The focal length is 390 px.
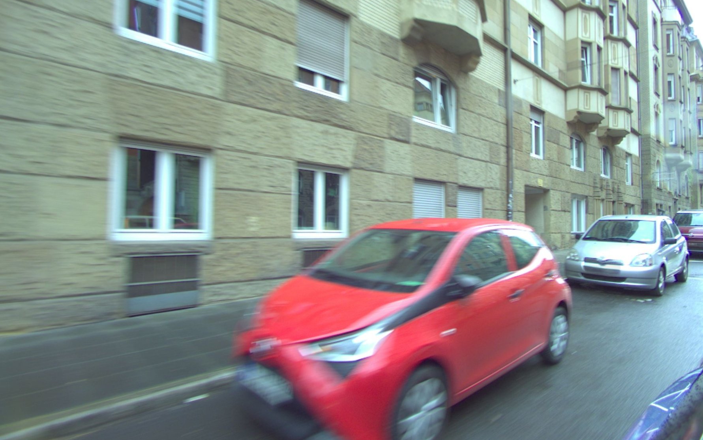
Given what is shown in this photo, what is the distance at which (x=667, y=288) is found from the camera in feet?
24.7

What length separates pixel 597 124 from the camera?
1752cm

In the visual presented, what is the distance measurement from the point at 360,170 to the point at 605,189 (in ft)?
52.5

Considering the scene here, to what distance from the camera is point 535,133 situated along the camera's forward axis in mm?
14351

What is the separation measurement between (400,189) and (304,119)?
2.93m

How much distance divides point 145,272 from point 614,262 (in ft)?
26.9

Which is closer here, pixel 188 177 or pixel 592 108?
pixel 188 177

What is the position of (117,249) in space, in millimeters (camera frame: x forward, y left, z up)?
(5294, 3175, -379)

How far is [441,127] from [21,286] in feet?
29.3

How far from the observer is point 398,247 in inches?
177

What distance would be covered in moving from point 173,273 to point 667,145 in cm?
3449

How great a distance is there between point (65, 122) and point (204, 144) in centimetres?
178

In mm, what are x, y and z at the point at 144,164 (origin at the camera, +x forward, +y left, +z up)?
(9695, 5151, 1330)

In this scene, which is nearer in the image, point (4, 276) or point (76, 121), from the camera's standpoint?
point (4, 276)

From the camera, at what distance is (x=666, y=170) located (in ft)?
91.4

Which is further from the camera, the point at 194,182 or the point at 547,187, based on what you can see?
the point at 547,187

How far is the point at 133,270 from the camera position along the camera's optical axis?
5571mm

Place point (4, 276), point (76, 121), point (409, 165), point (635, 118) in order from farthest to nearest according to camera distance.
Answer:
point (635, 118)
point (409, 165)
point (76, 121)
point (4, 276)

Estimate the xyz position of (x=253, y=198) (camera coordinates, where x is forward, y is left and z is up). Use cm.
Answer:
(663, 167, 35)

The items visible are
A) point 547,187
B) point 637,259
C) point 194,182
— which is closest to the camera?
point 194,182

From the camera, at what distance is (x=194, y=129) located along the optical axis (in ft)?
19.7

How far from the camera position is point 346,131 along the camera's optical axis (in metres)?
8.03

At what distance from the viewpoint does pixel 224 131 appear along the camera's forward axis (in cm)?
633
